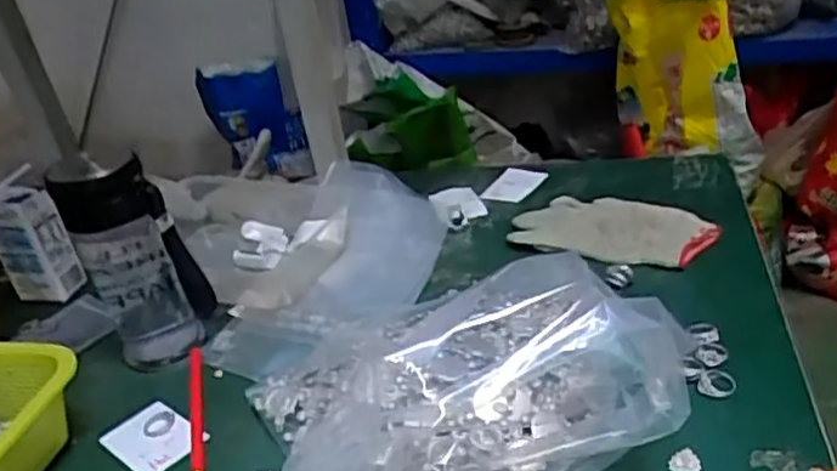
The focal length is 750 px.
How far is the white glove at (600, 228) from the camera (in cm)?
75.4
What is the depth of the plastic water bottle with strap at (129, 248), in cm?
64.7
